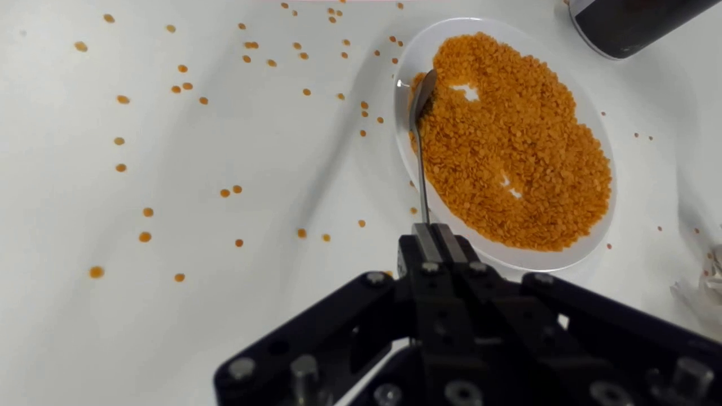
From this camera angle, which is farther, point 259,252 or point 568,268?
point 568,268

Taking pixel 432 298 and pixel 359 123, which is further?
pixel 359 123

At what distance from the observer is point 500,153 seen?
10.41 inches

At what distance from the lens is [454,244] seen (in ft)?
0.476

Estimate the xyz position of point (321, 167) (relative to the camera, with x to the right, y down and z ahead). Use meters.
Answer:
(-0.019, -0.020, 0.222)

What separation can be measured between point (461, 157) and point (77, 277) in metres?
0.213

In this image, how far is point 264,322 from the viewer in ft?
0.612

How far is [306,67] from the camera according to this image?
0.778 ft

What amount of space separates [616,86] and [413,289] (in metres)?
0.356

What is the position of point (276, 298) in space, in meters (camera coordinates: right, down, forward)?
(-0.039, 0.048, 0.192)

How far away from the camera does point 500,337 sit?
10.0cm

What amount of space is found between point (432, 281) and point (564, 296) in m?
0.038

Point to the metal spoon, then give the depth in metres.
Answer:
(421, 163), 0.229 metres

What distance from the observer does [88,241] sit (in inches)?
6.69

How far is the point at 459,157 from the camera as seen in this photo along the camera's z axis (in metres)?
0.248

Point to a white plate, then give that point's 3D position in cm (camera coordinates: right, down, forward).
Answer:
[401,135], at (2.7, -4.0, 22.9)

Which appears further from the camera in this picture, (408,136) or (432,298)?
(408,136)

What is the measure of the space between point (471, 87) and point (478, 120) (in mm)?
38

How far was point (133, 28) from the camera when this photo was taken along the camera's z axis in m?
0.205
